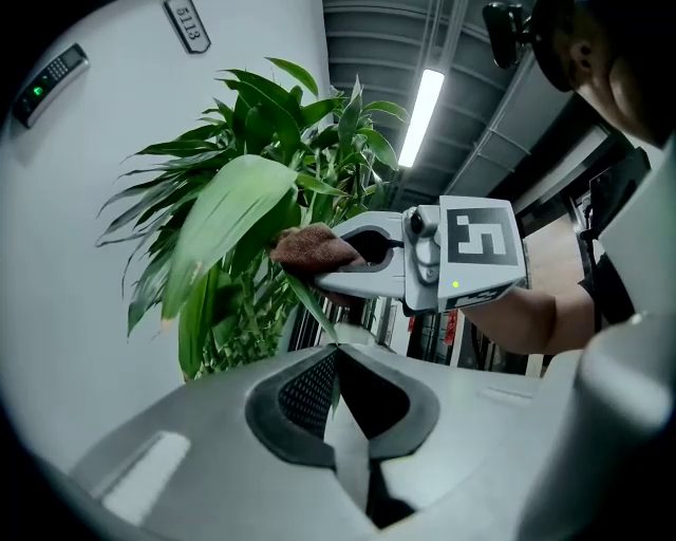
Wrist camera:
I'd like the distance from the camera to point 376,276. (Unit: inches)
Estimated at 5.8 in.
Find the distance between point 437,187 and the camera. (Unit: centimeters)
I'd say 226.0 cm.
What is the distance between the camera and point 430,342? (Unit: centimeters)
The depth is 328.0 cm.
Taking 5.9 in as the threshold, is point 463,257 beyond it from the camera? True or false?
False.
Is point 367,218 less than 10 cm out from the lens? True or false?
False.
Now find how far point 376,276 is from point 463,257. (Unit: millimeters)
It's about 75 mm.
